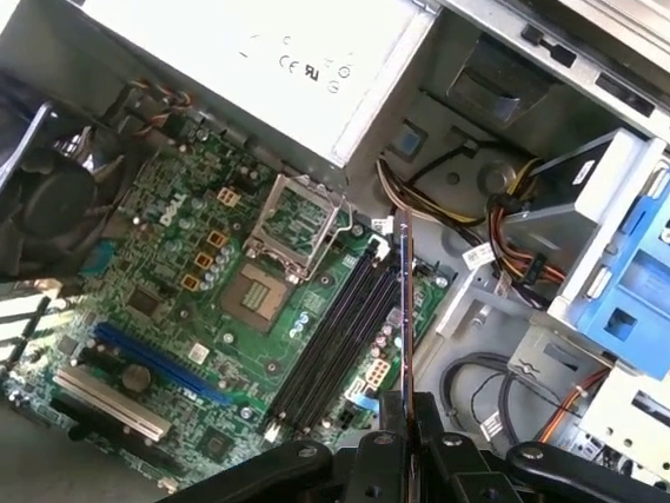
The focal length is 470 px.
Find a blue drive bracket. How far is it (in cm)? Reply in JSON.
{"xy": [665, 263], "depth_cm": 18.9}
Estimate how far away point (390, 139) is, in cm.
33.9
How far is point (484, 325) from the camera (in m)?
0.357
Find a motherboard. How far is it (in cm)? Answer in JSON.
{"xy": [226, 328], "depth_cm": 34.0}
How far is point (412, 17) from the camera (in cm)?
19.6
